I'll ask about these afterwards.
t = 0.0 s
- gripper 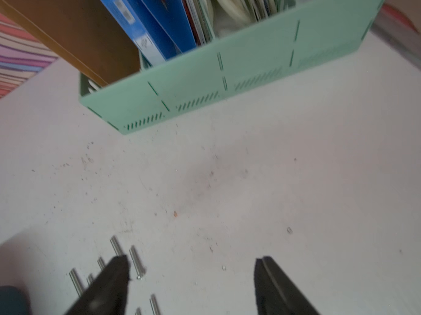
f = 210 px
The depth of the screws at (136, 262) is 9.5 inches.
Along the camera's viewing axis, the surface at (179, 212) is 9.9 inches out.
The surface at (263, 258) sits 3.7 inches from the camera.
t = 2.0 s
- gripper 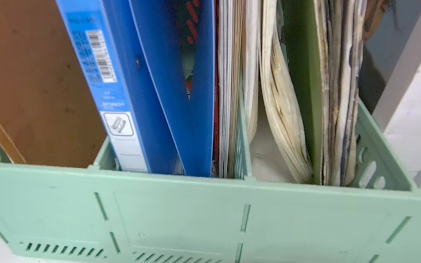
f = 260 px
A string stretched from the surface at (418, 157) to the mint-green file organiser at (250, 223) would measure 4.6 inches.
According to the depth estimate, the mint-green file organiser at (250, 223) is 5.7 inches from the camera.
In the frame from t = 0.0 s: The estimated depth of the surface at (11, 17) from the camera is 5.9 inches.
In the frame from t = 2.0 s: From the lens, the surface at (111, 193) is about 5.5 inches away.
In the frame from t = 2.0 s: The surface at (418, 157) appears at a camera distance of 6.6 inches.
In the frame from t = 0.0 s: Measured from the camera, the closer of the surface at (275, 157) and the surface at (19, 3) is the surface at (19, 3).
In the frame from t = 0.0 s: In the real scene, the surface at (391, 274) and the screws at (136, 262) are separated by 10.0 inches, point to point.
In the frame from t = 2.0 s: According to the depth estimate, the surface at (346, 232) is 5.7 inches from the camera.
